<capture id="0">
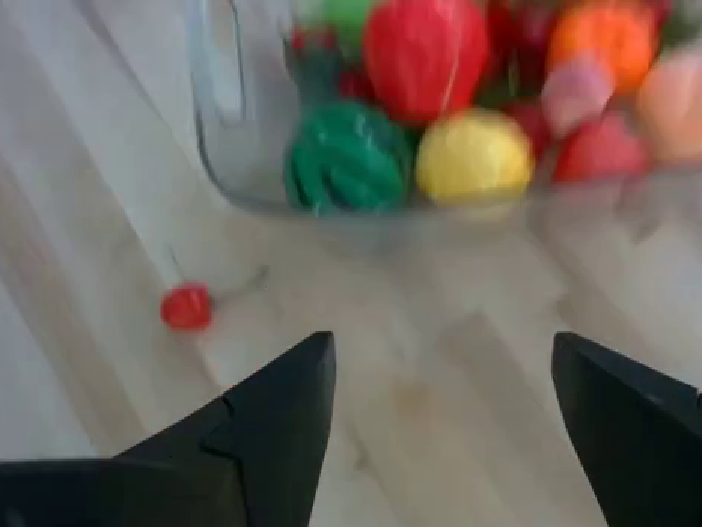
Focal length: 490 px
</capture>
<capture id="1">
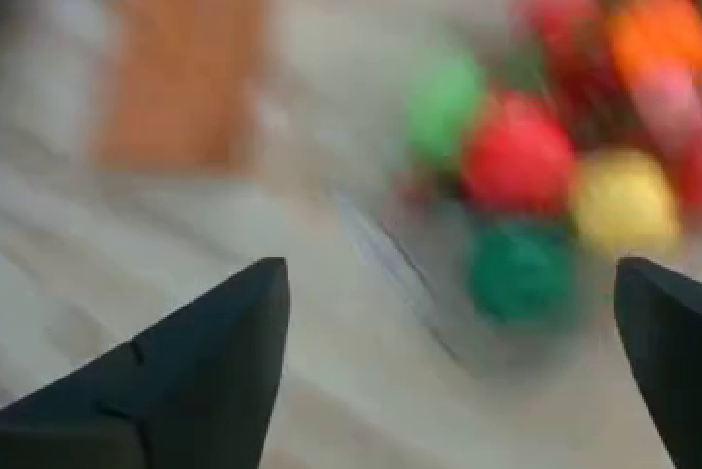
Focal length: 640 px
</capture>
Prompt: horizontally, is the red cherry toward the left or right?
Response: Right

